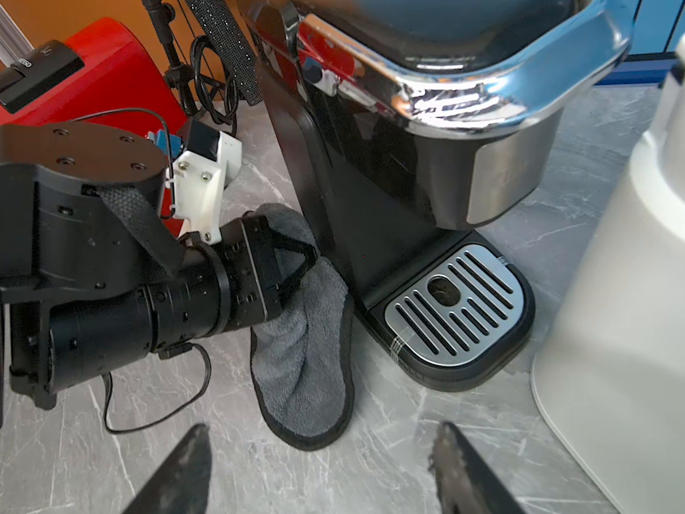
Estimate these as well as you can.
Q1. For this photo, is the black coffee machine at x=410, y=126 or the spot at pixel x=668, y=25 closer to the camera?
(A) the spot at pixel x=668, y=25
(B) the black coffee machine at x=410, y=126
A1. B

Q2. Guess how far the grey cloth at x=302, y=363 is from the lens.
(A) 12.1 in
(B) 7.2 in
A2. A

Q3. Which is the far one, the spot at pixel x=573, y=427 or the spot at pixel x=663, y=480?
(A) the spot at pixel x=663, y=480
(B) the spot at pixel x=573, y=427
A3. B

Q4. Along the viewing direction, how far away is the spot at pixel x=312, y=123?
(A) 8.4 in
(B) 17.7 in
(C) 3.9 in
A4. A

